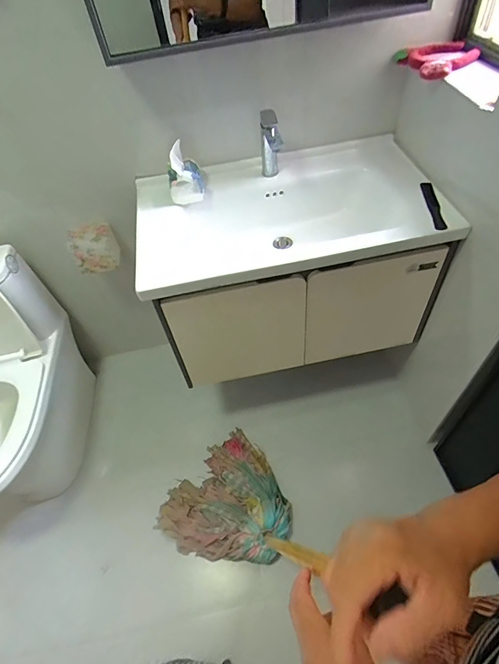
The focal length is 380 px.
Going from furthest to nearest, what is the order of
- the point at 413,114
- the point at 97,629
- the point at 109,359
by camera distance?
the point at 109,359 → the point at 97,629 → the point at 413,114

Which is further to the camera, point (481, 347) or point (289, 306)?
point (481, 347)

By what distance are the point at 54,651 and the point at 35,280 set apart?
3.823 ft

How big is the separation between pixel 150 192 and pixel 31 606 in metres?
1.37

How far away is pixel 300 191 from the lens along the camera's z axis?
1.15 m

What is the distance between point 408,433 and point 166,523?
0.90 meters

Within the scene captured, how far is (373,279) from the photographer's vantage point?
1.03 m

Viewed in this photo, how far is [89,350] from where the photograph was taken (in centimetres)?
166.4

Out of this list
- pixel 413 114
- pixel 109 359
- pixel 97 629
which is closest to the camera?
pixel 413 114

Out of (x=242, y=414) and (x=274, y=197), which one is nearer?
(x=274, y=197)

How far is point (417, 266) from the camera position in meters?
1.00

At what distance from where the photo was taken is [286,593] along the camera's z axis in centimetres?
119.4

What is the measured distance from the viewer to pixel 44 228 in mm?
1385

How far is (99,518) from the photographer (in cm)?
136.0

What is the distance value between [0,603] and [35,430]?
58.4cm

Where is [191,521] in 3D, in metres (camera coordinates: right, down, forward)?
(-0.189, 0.624, 1.251)

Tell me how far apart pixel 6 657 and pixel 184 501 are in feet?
2.14

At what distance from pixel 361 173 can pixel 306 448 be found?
0.95 metres

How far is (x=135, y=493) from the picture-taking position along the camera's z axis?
1388 mm

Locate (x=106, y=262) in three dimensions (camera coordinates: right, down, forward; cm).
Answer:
(-46.6, -22.5, 124.0)

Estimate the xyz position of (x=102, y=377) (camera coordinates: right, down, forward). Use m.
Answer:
(-0.638, 0.197, 1.654)

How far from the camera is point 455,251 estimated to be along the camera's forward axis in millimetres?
952

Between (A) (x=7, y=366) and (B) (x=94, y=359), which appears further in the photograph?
(B) (x=94, y=359)
